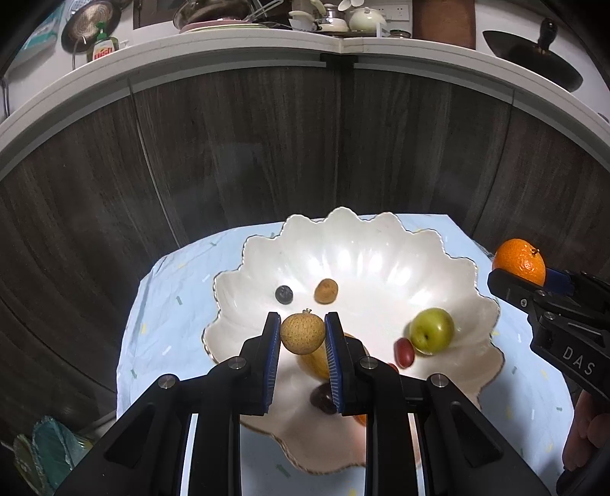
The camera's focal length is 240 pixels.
Question: farther from camera: the small round tan fruit at (302, 333) or the red grape at (404, 353)?
Answer: red grape

Question: Could you tell me how far apart the green apple-like fruit at (432, 329) and the white scalloped bowl at (381, 244) really are (millimeters)? Leave out the unit.
Answer: 130

Question: What's the length of the vector from the pale blue speckled cloth at (168, 305) to the blueberry at (284, 295) (millimeters)? Leave out the unit.
Answer: 155

Question: Does the camera see the green apple-like fruit at (432, 329) at a greater distance than the pale blue speckled cloth at (168, 305)? Answer yes or no.
Answer: no

Question: Depth reading at the dark grape at (322, 399) (millimeters)? Leave out the unit.
Answer: 168

Question: How far is the dark grape at (322, 399) away from the surface at (288, 193) (millimeters)? Leave out the unit.
Answer: 450

Question: I want the one farther from the camera, the small brown fruit at (326, 291) or the surface at (288, 193).
Answer: surface at (288, 193)

Question: how far behind the white scalloped bowl at (381, 244), depth-wise, is the surface at (340, 112) (millimeters)? Leave out the unit.
Answer: 201

